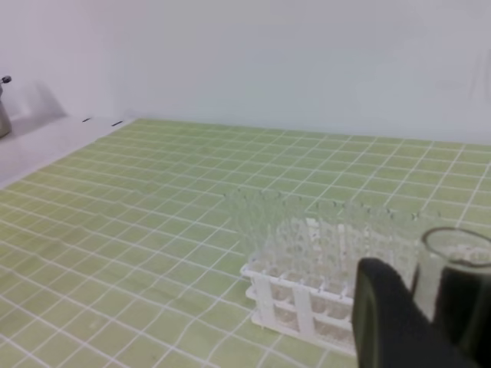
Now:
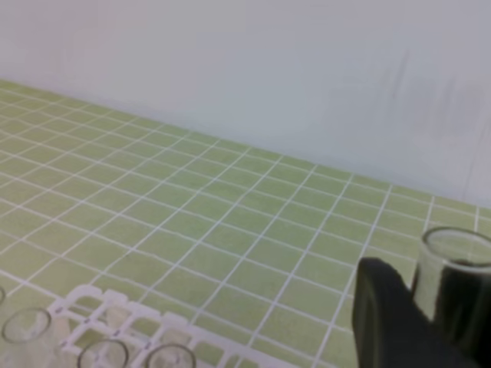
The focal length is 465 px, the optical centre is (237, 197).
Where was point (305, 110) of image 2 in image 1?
[418, 101]
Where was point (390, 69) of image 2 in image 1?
[480, 57]
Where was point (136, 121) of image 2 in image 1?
[286, 134]
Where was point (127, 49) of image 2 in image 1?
[274, 83]
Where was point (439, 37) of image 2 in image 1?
out of view
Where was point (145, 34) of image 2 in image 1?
[286, 70]
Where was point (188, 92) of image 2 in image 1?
[322, 105]
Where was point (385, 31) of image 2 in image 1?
[470, 30]
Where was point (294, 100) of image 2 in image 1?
[407, 94]
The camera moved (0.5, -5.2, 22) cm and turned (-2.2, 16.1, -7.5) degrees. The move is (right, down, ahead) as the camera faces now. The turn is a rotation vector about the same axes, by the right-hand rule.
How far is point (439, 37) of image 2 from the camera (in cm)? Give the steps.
Same point in image 1: out of view, so can't triangulate
Depth: about 48.7 cm
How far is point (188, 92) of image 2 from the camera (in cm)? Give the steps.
Same point in image 1: (322, 105)
Lens distortion: small
Without the rotation = (322, 105) rotated by (2.2, -16.1, 7.5) degrees = (203, 91)
Shift in x = 203 - 188 = 15 px
Pixels from centre = 203 - 237 = -34 px
Depth = (focal length * move right - pixels from centre * move ahead) / shift = (465 * 0.5 - (-34) * 22) / 15 = (232.5 - (-748)) / 15 = 980.5 / 15 = 65.4 cm
